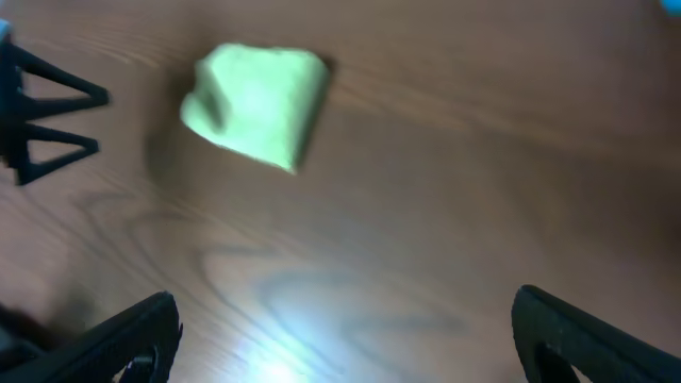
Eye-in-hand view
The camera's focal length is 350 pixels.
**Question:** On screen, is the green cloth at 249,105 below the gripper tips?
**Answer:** no

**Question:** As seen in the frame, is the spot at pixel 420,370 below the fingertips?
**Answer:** yes

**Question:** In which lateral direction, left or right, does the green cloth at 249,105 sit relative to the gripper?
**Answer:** left

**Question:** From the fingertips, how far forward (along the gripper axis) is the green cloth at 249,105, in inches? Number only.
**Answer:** 12.5

